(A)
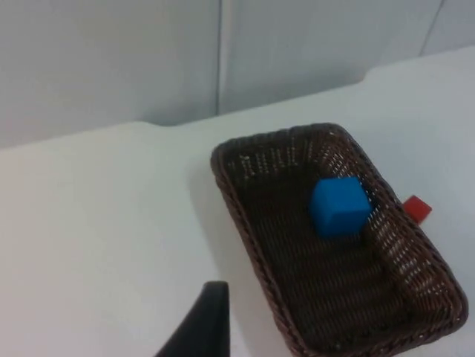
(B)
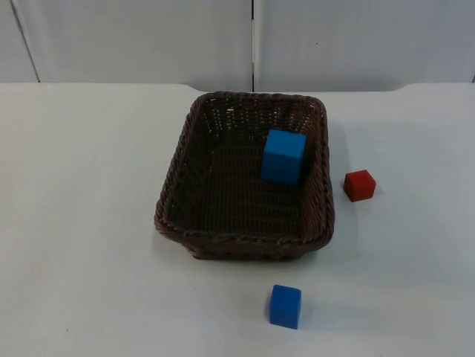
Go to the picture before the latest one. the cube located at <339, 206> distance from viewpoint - 51cm.
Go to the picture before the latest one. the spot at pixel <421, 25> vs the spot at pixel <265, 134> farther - The spot at pixel <421, 25>.
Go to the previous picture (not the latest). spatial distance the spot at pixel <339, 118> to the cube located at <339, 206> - 25cm.
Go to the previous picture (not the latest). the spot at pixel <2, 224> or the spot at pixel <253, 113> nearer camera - The spot at pixel <2, 224>.
